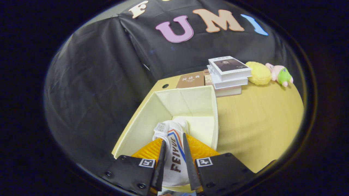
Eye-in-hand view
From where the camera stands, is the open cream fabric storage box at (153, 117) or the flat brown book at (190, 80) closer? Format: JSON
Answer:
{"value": "open cream fabric storage box"}
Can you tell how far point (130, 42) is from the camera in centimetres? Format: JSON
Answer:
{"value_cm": 67.0}
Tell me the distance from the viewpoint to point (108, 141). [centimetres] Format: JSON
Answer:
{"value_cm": 48.5}
